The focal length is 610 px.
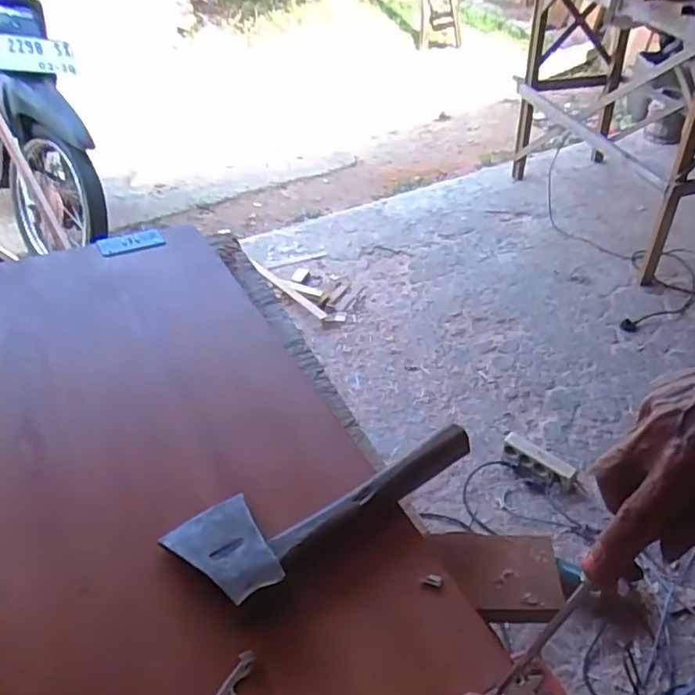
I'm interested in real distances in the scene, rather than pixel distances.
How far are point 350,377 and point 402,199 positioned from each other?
102.7 centimetres

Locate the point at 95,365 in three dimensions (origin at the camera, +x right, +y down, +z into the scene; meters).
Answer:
(-0.287, 0.025, 0.755)

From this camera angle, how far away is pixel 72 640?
0.49 meters

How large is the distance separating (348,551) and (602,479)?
0.26 m

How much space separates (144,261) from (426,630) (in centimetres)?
61.6

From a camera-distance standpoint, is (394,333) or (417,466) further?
(394,333)

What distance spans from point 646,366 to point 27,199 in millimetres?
2074

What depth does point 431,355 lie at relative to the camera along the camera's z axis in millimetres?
1842

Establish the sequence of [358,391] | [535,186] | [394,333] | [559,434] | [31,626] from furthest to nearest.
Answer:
[535,186]
[394,333]
[358,391]
[559,434]
[31,626]

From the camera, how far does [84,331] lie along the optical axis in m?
0.79

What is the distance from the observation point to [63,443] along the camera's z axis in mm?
676

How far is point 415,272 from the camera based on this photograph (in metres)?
2.18

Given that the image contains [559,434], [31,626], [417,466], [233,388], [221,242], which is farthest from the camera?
[559,434]

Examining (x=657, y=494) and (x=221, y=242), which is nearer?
(x=657, y=494)

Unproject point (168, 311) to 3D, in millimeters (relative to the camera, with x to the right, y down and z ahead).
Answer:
(-220, -42, 811)

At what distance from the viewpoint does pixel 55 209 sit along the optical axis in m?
2.24

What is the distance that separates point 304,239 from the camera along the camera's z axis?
2310 mm

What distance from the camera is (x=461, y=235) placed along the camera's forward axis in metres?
2.32

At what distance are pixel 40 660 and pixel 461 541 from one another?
0.35 m

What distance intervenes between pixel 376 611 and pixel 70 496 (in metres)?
0.32

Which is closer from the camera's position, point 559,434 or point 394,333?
point 559,434

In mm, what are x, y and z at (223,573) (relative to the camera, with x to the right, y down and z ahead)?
(-99, 185, 502)

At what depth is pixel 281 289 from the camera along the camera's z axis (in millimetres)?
2068
